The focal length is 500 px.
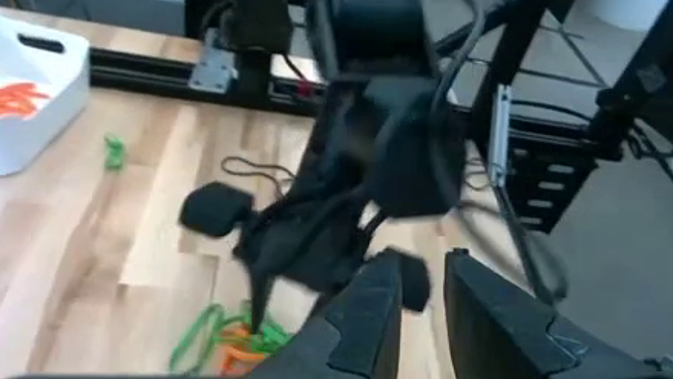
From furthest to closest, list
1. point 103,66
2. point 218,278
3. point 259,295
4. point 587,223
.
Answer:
1. point 587,223
2. point 103,66
3. point 218,278
4. point 259,295

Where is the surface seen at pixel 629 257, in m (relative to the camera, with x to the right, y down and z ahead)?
(1.245, 0.288, 2.007)

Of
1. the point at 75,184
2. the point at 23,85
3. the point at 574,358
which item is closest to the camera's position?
the point at 574,358

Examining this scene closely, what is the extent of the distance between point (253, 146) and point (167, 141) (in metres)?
0.108

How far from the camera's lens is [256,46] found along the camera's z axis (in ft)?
2.240

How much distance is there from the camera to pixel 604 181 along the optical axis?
2.405m

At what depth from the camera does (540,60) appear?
334.1 centimetres

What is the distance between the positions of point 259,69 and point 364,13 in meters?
0.438

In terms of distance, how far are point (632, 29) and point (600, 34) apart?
0.375 meters

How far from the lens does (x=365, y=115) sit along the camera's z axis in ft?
0.941

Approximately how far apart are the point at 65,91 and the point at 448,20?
10.646 feet

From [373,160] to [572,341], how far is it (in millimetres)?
208

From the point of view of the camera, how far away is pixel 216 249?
54.1 centimetres

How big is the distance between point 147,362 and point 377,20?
1.114 ft

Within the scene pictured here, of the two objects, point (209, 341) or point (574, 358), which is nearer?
point (574, 358)

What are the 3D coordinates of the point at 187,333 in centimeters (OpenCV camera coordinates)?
(-13.4, 13.1, 46.3)

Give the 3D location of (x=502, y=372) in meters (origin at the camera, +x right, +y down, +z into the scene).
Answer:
(0.023, 0.026, 0.069)

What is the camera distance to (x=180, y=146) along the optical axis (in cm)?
65.4

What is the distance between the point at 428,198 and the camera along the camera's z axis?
27.1 cm

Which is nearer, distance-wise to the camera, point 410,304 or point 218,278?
point 410,304

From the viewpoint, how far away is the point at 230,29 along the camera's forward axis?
2.182 feet

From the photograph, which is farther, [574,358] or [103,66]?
[103,66]

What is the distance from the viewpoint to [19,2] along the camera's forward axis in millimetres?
1104
